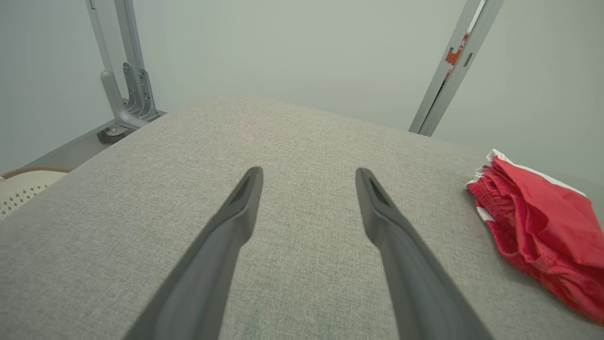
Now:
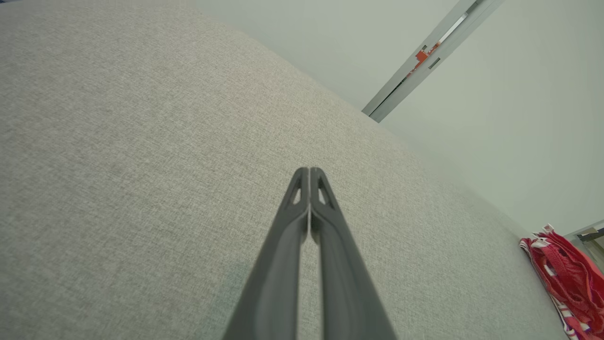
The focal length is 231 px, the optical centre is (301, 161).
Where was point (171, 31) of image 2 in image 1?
[230, 123]
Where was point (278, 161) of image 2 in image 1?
[339, 202]
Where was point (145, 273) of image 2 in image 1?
[256, 321]
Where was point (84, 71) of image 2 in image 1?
[181, 173]
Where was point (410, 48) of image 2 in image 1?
[438, 57]
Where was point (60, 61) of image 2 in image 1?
[165, 171]
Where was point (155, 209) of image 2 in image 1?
[252, 267]
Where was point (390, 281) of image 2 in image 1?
[491, 299]
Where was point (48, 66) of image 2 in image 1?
[158, 177]
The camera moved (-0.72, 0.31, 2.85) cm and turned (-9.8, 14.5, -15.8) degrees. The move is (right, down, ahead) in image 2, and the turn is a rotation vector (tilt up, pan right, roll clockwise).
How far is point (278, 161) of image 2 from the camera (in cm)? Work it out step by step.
Same point in image 1: (339, 202)
Lens distortion: small
Corrected for the turn = (339, 202) rotated by (9.8, -14.5, 15.8) degrees = (274, 163)
Parallax in x = 274 − 278 = -4 px, too small to triangulate
Depth ≈ 22.3 cm
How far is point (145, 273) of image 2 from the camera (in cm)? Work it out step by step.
Same point in image 1: (256, 321)
Lens distortion: small
Corrected for the turn = (256, 321) rotated by (9.8, -14.5, 15.8) degrees = (160, 256)
Parallax in y = 256 − 273 = -17 px
Pixels from centre = 256 − 161 = 95 px
Depth = (focal length × move down − pixels from centre × move ahead) ÷ parallax = (231 × 0.31 − 95 × 2.85) ÷ (-17) = (71.61 − 270.75) ÷ (-17) = -199.14 ÷ (-17) = 11.7 cm
